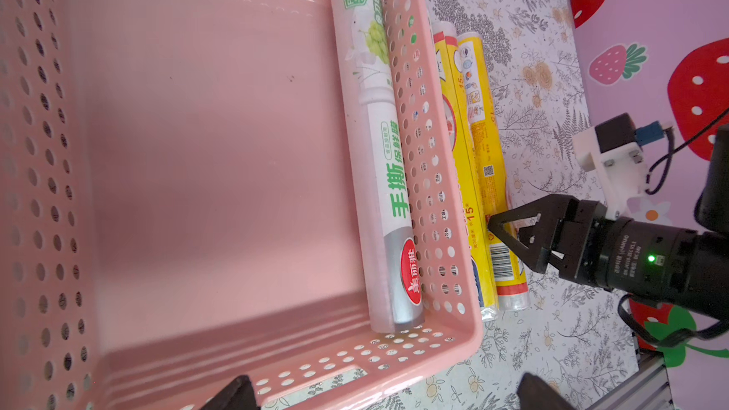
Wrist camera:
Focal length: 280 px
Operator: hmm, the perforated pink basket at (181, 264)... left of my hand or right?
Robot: left
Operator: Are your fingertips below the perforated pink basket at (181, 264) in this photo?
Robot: yes
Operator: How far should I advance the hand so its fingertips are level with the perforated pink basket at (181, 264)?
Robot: 10.8 cm
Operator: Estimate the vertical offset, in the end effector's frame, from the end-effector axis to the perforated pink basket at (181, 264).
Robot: down by 2.9 cm
